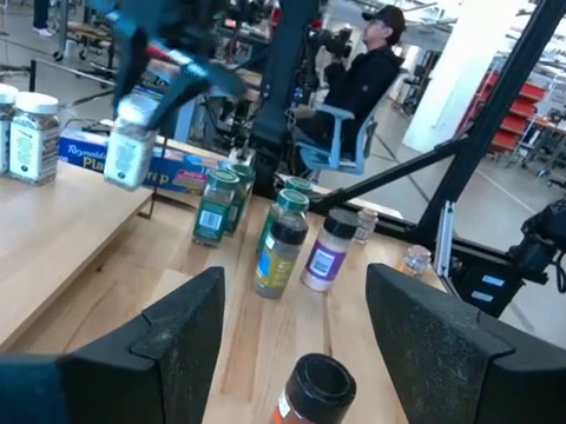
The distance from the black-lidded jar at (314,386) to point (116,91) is 349 millimeters.
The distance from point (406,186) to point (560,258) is 2990 millimeters.
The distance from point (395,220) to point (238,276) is 447 millimeters.
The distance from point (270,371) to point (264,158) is 462 millimeters.
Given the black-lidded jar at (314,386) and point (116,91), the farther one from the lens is point (116,91).
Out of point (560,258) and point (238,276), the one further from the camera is point (560,258).
